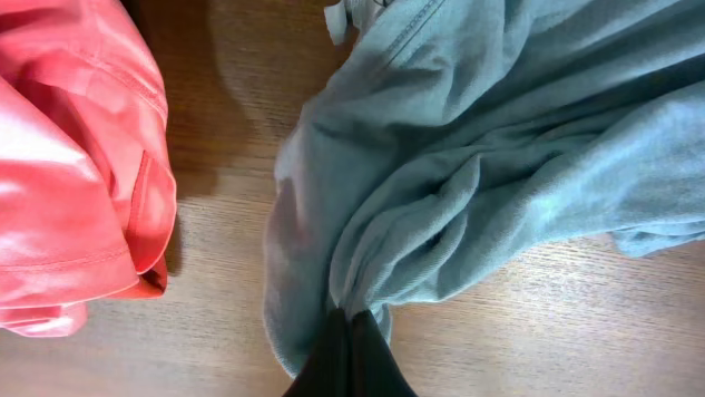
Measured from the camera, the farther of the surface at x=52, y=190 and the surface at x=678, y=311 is the surface at x=678, y=311.
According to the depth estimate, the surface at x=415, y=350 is 0.262 m from the camera.
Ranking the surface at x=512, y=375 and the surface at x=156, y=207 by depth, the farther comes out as the surface at x=512, y=375.
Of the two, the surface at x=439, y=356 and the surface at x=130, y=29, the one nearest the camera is the surface at x=130, y=29.
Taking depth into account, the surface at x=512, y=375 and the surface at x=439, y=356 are 0.059 m apart.
